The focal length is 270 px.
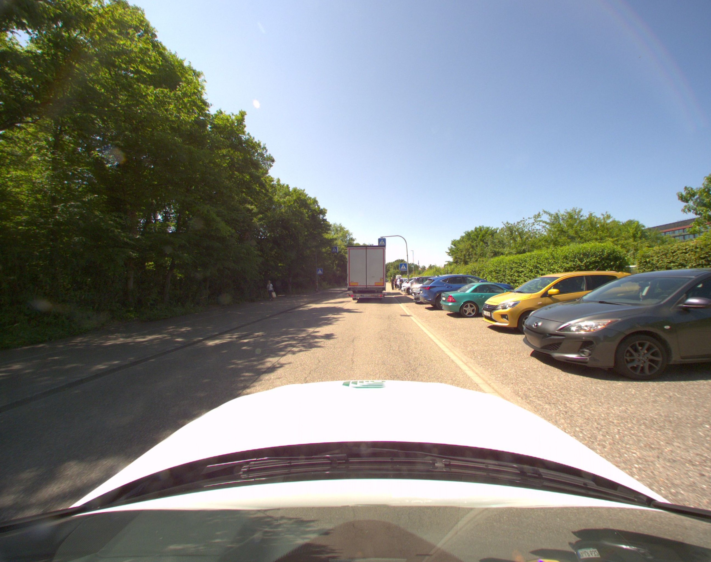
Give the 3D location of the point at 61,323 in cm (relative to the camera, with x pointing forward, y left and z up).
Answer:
(822, 924, -134)

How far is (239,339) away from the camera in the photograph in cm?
735

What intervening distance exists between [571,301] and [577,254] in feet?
26.9

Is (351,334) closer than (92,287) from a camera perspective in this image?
Yes

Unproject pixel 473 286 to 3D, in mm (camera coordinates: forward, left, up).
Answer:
(10244, -4333, -280)

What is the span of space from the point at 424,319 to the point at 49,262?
530 inches

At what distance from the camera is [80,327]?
850 cm

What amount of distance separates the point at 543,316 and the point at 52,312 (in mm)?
13716

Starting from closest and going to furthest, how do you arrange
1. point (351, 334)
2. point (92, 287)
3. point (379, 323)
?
1. point (351, 334)
2. point (379, 323)
3. point (92, 287)

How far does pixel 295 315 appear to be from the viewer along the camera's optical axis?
12.6m

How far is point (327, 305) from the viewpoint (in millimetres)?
16524

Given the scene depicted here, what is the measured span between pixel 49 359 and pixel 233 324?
4763mm

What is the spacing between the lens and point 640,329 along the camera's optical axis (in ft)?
12.9

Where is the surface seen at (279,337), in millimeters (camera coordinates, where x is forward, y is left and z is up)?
(7303, 2231, -1567)

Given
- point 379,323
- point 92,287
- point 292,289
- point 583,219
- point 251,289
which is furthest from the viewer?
point 292,289

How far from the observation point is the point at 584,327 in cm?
395

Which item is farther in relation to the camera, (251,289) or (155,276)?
(251,289)

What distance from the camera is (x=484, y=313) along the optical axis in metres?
7.69

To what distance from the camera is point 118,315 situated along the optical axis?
10.8 metres

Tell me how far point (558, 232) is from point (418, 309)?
445 inches

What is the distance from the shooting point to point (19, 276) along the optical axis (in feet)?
26.6

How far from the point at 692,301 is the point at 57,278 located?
15515 millimetres

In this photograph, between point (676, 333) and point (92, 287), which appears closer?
point (676, 333)
